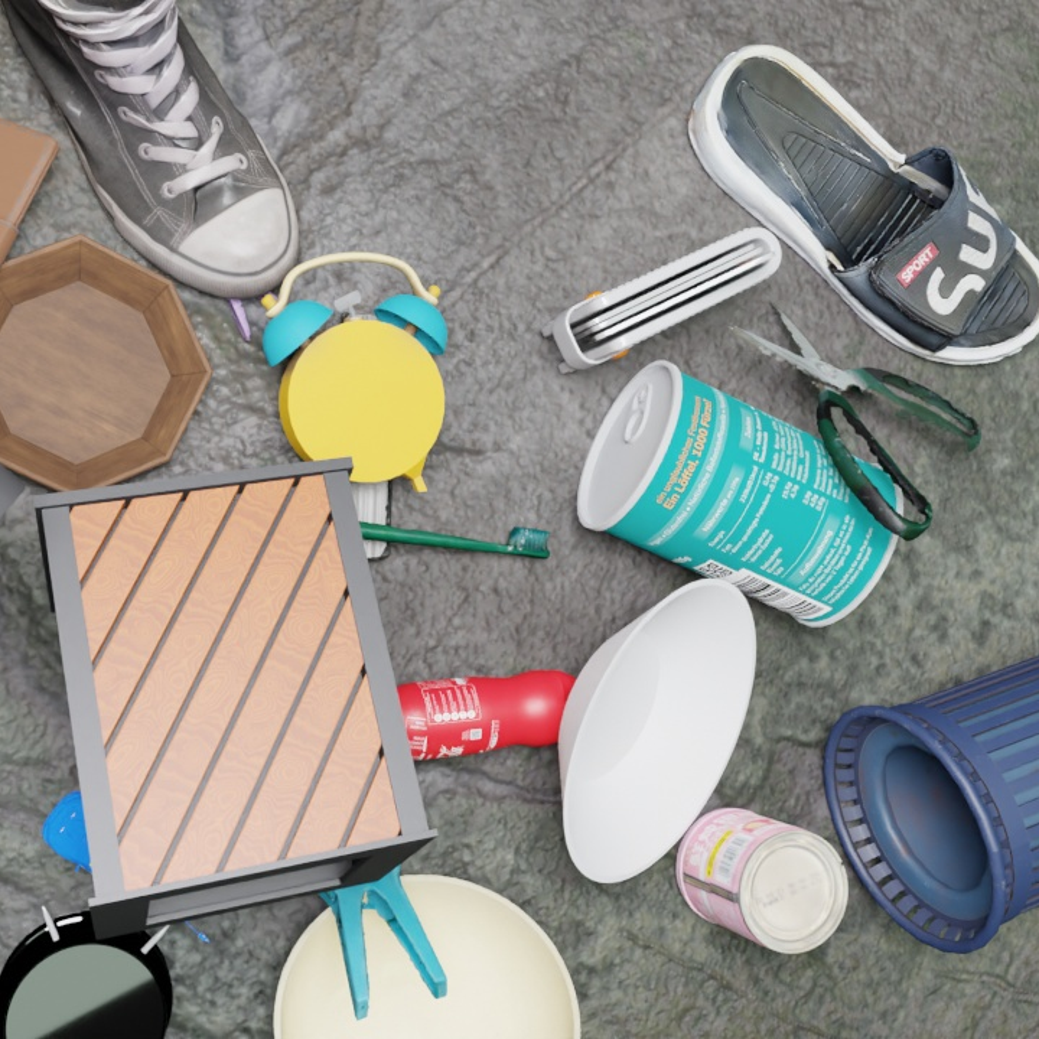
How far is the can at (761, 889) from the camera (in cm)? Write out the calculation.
Endpoints: (681, 840), (844, 914)
Actual size ≈ 10.0 cm
Apparent size = sqrt((844 - 681)^2 + (914 - 840)^2) = 179 px
Focal length ≈ 1320 px
Distance = focal length * actual size / apparent size = 1320 * 10.0 / 179 = 73.7 cm
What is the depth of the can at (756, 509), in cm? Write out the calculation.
Endpoints: (598, 429), (884, 573)
Actual size ≈ 17.8 cm
Apparent size = sqrt((884 - 598)^2 + (573 - 429)^2) = 320 px
Distance = focal length * actual size / apparent size = 1320 * 17.8 / 320 = 73.4 cm
